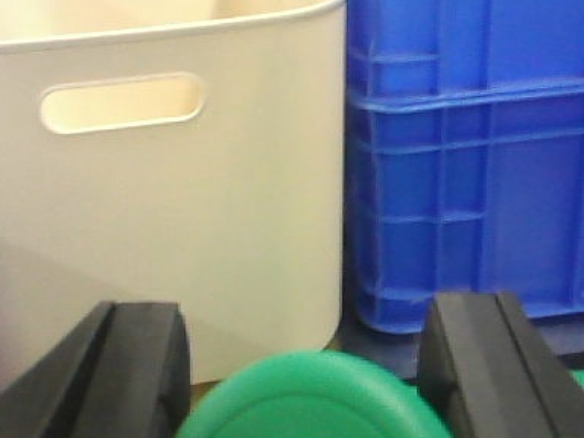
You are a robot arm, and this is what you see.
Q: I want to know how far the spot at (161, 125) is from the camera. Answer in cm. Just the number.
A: 36.9
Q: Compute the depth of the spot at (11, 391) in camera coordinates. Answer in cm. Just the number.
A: 9.0
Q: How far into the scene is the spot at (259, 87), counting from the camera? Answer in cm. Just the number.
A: 36.8
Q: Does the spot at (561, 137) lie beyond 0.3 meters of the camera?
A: yes
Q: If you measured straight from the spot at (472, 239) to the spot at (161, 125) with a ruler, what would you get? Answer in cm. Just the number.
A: 21.2
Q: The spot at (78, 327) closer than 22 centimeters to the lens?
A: yes
